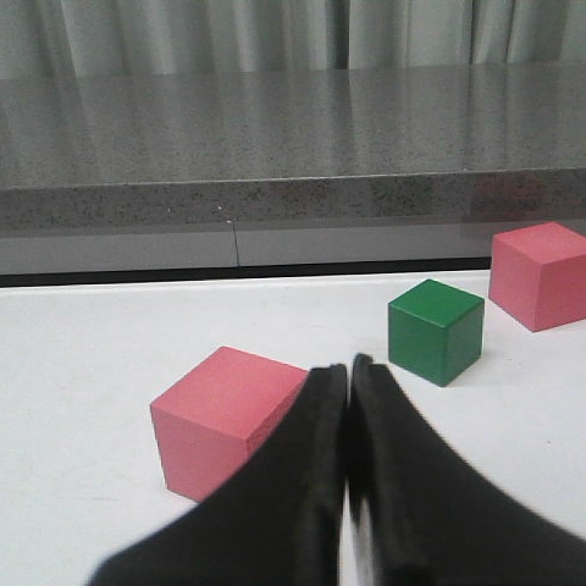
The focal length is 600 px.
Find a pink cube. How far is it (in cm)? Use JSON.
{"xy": [231, 416], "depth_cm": 29.9}
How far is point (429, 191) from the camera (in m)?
0.521
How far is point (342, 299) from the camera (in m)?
0.521
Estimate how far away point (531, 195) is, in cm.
52.3
